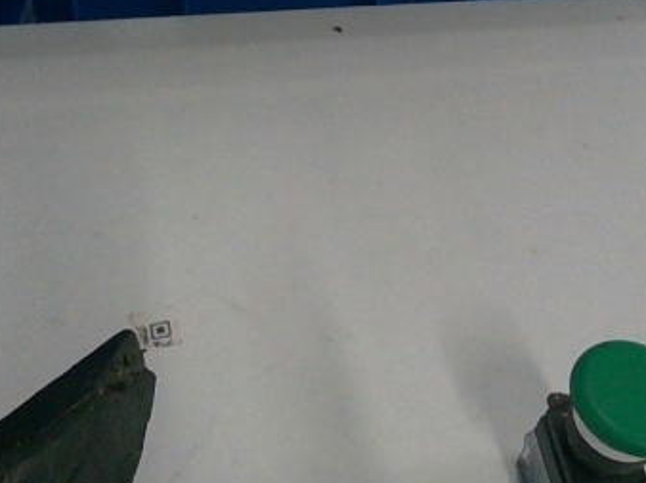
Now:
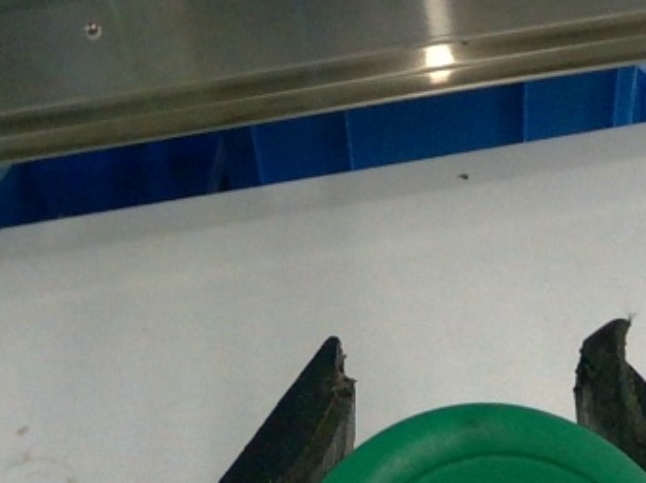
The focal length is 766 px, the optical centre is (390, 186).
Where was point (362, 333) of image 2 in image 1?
[227, 176]
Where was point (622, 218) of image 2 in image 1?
[502, 81]
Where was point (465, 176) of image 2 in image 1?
[339, 29]
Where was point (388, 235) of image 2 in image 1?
[255, 80]
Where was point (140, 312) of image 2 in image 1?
out of view
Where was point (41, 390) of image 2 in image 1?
out of view
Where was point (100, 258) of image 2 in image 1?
out of view
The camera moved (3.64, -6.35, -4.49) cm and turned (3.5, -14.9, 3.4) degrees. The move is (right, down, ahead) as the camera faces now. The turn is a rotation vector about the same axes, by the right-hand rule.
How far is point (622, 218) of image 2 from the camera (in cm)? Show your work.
Same point in image 1: (502, 81)
Lens distortion: small
Corrected for the turn = (502, 81) rotated by (-3.5, 14.9, -3.4) degrees = (711, 109)
Shift in y = 109 − 218 = -109 px
Pixels from centre = 109 − 186 = -77 px
Depth = (focal length × move down − pixels from centre × move ahead) ÷ shift = (766 × (-6.35) − (-77) × (-4.49)) ÷ (-109) = (-4864.1 − 345.73) ÷ (-109) = -5209.83 ÷ (-109) = 47.8 cm
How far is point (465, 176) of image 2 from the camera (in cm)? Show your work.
Same point in image 1: (339, 29)
Lens distortion: small
Corrected for the turn = (339, 29) rotated by (-3.5, 14.9, -3.4) degrees = (532, 73)
Shift in y = 73 − 176 = -103 px
Pixels from centre = 73 − 186 = -113 px
Depth = (focal length × move down − pixels from centre × move ahead) ÷ shift = (766 × (-6.35) − (-113) × (-4.49)) ÷ (-103) = (-4864.1 − 507.37) ÷ (-103) = -5371.47 ÷ (-103) = 52.2 cm
